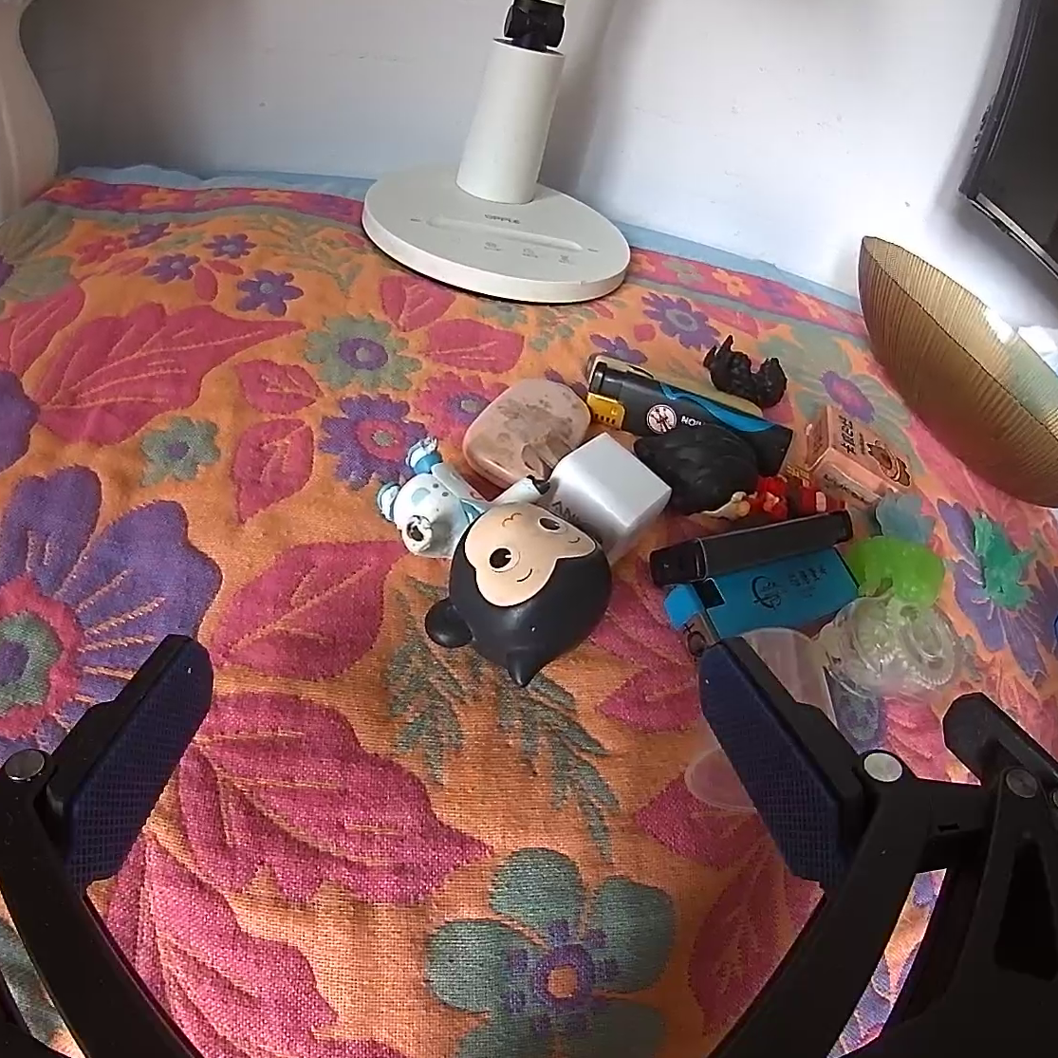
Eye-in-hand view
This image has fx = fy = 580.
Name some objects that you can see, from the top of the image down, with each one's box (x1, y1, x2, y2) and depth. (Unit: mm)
1. orange small box: [807, 405, 913, 505], 211 mm
2. white cube: [543, 434, 671, 561], 161 mm
3. blue and white figurine: [376, 437, 543, 559], 150 mm
4. black cartoon head toy: [425, 504, 611, 686], 126 mm
5. green plastic toy: [844, 535, 945, 606], 155 mm
6. blue small box: [664, 548, 858, 639], 163 mm
7. clear plastic cup: [685, 628, 834, 811], 136 mm

